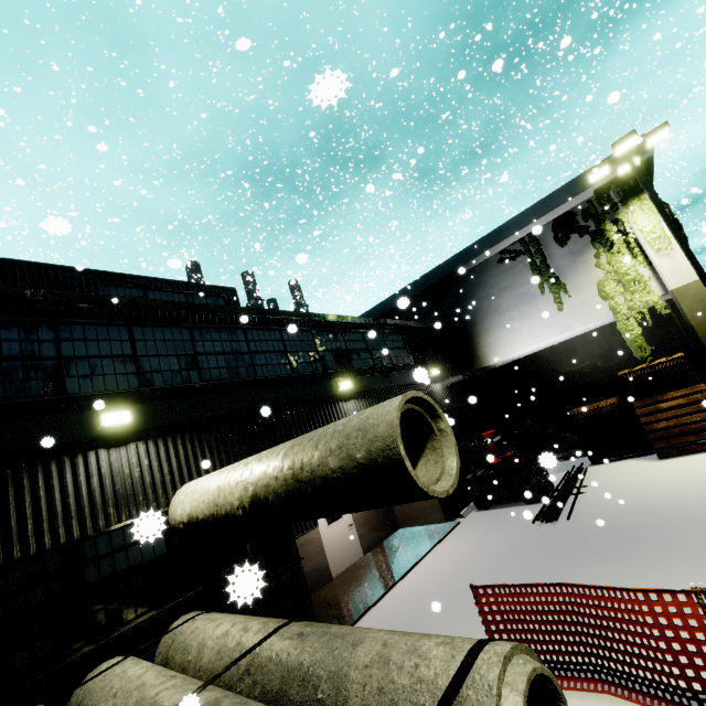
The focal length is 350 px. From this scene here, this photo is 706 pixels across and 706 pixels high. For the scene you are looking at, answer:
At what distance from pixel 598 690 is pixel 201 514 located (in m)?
5.63

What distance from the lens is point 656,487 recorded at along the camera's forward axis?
9.26 metres

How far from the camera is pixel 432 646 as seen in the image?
2.84 m

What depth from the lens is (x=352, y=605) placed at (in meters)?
8.33

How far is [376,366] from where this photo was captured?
12.9 metres

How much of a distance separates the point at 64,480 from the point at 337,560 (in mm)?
7917

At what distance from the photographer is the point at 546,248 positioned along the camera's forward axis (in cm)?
1627

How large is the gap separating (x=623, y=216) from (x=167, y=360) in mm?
16977

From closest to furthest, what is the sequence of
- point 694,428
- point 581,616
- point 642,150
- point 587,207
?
1. point 581,616
2. point 694,428
3. point 642,150
4. point 587,207

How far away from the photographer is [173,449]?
6.83 meters

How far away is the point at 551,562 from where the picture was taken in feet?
24.1

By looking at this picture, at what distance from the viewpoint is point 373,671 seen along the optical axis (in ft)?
9.54

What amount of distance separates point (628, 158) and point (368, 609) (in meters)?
16.3

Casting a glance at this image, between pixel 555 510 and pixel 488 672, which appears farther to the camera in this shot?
pixel 555 510

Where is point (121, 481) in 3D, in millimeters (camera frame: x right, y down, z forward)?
(-3959, 2201, 6047)

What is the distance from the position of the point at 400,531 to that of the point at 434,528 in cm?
154

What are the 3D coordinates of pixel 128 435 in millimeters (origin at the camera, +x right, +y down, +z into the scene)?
(-4064, 1488, 6391)

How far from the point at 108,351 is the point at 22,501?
2.78m

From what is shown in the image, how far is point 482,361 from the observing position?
18281mm

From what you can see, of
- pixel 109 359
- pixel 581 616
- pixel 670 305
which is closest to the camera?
pixel 581 616

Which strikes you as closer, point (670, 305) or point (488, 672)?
point (488, 672)

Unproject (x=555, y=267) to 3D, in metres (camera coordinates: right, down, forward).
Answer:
(9.21, -3.89, 16.06)

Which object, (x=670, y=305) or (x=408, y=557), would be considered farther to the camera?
(x=670, y=305)
